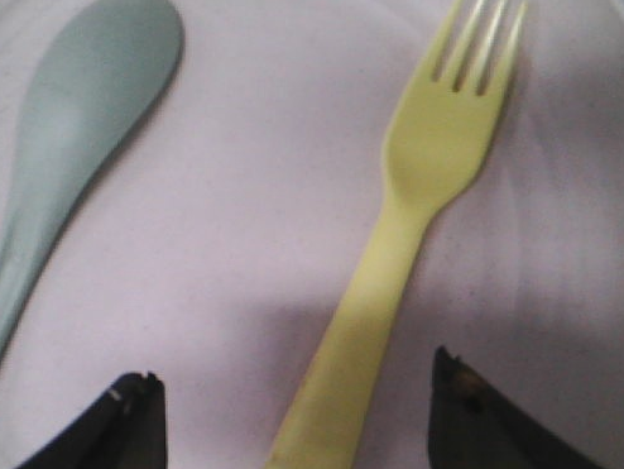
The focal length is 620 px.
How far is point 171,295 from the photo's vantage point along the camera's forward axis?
0.176m

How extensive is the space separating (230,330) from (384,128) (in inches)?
2.79

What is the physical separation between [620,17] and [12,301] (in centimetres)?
17.4

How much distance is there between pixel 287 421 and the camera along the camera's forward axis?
0.534ft

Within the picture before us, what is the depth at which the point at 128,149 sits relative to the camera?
0.181m

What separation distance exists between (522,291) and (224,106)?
0.316 feet

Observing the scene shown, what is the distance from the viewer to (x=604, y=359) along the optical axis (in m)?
0.146

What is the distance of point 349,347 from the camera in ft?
0.527

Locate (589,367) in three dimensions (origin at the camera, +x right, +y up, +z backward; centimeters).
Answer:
(6.4, -3.1, -14.8)

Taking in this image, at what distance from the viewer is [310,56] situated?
0.179 meters

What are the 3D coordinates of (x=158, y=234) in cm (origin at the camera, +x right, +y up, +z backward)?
(-4.4, 0.0, -17.8)

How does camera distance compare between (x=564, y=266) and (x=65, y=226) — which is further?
(x=65, y=226)

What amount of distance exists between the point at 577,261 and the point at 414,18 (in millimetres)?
77

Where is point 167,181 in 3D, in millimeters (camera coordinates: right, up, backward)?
(-42, 15, -179)

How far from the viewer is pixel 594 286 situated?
0.499 ft

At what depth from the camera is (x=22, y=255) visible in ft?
0.584

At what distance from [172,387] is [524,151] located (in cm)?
11.6

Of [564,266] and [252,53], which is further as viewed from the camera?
[252,53]

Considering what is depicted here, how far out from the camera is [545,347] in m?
0.156

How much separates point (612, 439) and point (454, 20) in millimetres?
110
